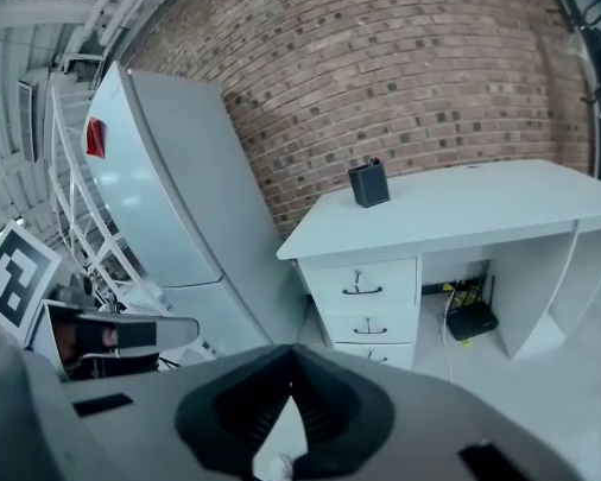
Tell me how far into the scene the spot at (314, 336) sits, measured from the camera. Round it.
Around 100 centimetres.
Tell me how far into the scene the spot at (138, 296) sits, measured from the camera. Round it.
Around 86 centimetres.
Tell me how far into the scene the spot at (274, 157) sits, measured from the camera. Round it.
Around 90 centimetres.
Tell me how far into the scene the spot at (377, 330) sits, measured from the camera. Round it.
Around 55 centimetres.
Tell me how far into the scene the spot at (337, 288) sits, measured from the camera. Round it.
Around 51 centimetres.
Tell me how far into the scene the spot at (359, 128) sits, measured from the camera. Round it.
Around 74 centimetres.
